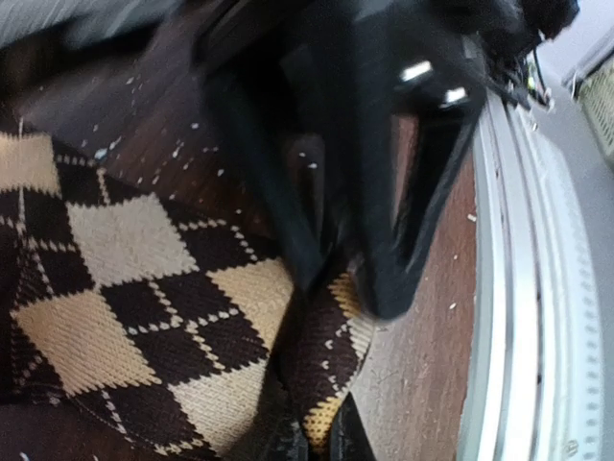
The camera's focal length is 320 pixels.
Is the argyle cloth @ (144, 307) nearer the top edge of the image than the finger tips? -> Yes
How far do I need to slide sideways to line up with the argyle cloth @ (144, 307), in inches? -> Left by 2.0 inches
